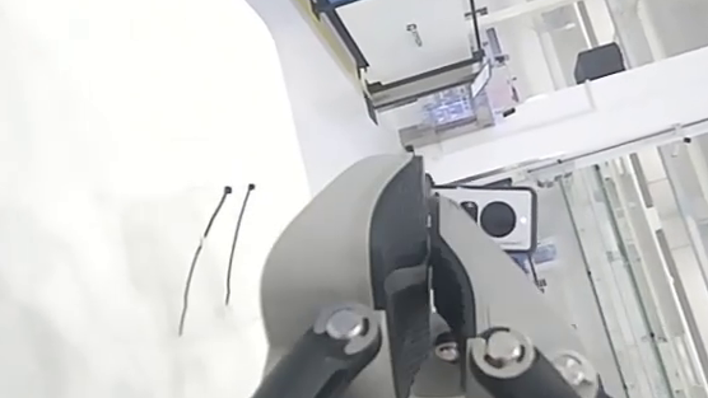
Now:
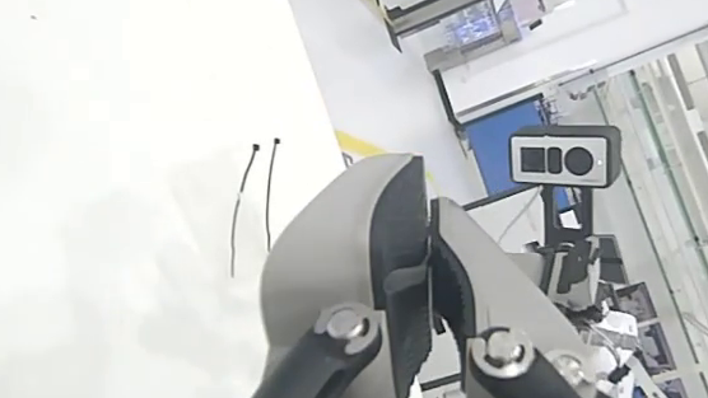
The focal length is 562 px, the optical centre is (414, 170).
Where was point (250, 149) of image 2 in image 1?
[222, 191]
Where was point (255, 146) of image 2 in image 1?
[227, 189]
